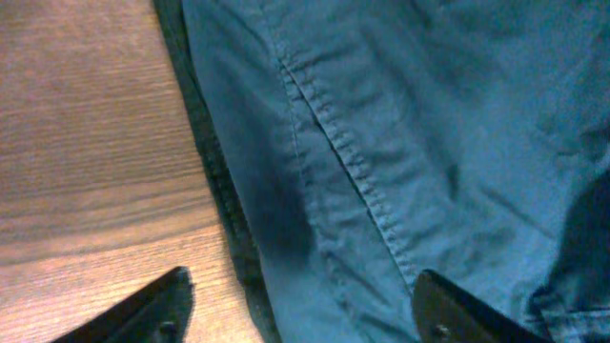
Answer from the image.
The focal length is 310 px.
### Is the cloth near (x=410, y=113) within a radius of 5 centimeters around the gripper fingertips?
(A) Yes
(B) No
B

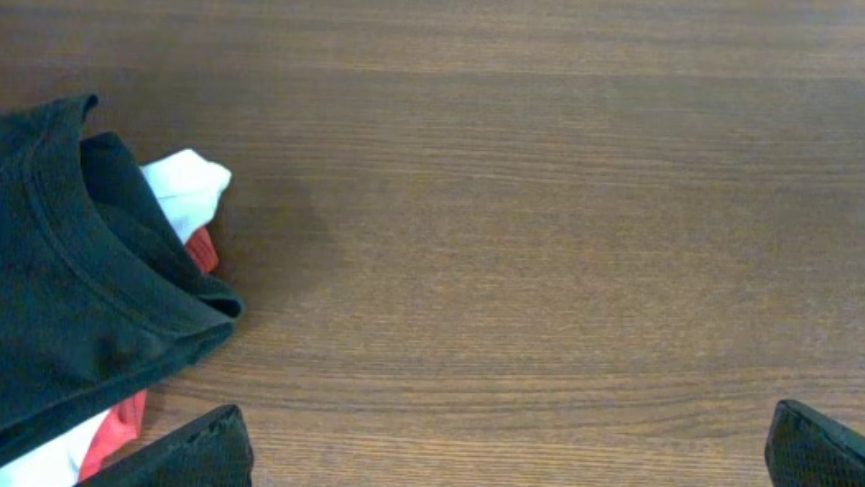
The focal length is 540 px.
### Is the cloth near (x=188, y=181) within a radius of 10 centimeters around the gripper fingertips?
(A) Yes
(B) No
B

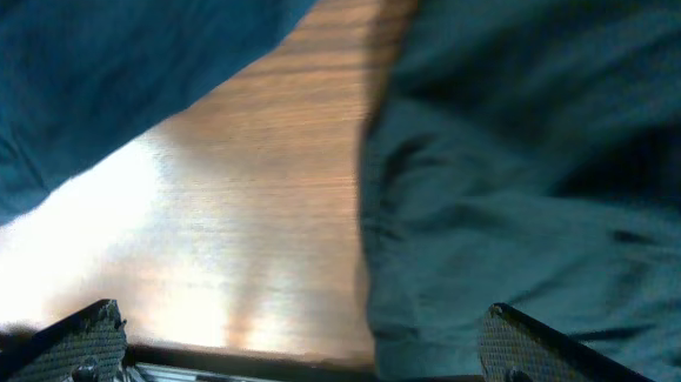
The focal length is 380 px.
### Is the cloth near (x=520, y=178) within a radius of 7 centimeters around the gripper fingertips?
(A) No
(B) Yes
A

